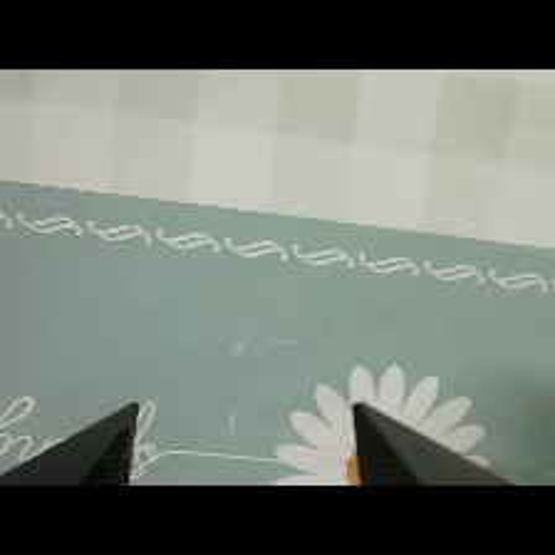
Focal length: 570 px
Prompt: Give me the range from the camera to the point at x=405, y=154.
Response: 299 millimetres

Prompt: How far off is the point at x=521, y=469 from whoever took this picture?
Response: 327 millimetres

Prompt: How far would I have to move to get from the point at x=253, y=97 to the point at x=521, y=469 in a straight line?
Response: 255 millimetres

Prompt: What is the depth value of the point at x=367, y=467?
Response: 182 millimetres

Prompt: Judging from the image, how far is the point at x=152, y=350 from the point at x=219, y=467?
Response: 76 millimetres

Prompt: Is it more than 400 millimetres from the camera to the point at x=253, y=97? Return a boolean.
Response: false

Prompt: What distance separates the point at x=494, y=192 from the camera?
Response: 305 millimetres

